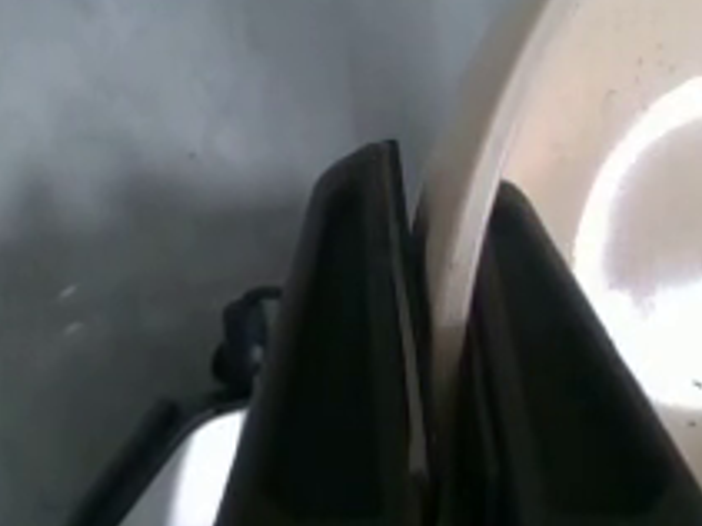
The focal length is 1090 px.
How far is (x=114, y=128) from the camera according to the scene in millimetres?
702

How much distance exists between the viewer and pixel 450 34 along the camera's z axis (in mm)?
808

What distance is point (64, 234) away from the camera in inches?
27.25

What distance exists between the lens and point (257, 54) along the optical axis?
29.23 inches

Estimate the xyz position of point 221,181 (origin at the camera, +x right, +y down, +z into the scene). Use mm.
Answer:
(-89, -56, 740)

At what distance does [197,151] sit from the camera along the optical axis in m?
0.729

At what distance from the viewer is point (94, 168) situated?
69.8cm

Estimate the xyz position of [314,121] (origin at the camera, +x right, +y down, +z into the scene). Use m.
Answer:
(-0.026, -0.101, 0.767)

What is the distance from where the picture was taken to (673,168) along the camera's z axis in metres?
0.171

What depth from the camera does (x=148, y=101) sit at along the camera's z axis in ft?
2.335

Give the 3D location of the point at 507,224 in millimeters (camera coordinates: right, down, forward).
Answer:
(15, -4, 102)

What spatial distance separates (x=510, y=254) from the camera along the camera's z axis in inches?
3.89
